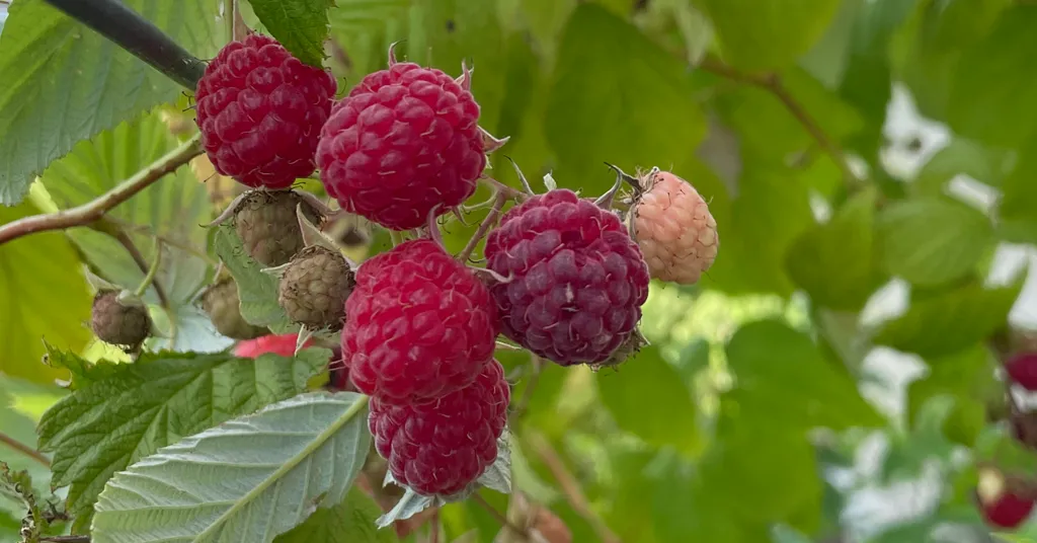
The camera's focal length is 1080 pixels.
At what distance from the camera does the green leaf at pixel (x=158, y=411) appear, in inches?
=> ~6.2 in
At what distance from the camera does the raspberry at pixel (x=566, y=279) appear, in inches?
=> ~4.8 in
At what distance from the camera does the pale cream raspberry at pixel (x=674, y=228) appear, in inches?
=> ~5.2 in
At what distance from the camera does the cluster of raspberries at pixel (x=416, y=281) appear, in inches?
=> ~4.8 in
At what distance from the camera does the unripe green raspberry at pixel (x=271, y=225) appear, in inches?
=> ~5.2 in
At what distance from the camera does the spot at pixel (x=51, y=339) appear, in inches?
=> ~8.0 in
